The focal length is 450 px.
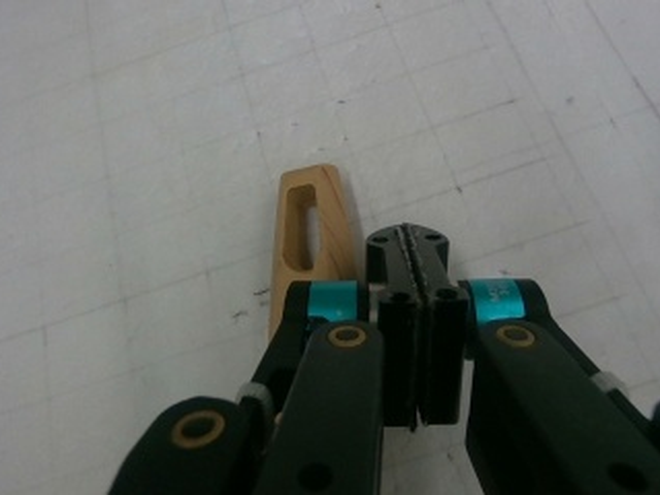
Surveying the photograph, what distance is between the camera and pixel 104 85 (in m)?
0.147

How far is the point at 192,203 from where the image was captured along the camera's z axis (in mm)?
127

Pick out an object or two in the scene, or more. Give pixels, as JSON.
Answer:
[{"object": "wooden handle", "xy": [302, 242]}]

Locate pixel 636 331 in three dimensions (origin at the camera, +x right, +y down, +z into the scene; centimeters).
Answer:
(6.7, 1.8, 9.4)

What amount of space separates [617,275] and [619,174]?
0.026 m

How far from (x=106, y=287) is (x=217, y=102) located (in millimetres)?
62

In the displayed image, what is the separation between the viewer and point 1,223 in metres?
0.138

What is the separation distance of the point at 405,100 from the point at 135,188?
81 mm

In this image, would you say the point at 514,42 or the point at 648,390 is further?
the point at 514,42

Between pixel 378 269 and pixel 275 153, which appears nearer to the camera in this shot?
pixel 378 269

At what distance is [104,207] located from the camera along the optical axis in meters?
0.133

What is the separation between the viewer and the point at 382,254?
9.0 cm

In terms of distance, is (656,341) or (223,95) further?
(223,95)

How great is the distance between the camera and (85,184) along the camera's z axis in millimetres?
136

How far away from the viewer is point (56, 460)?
0.113 metres

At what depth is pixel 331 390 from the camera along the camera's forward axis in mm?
55

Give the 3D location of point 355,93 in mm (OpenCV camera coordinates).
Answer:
(8, -44, 127)
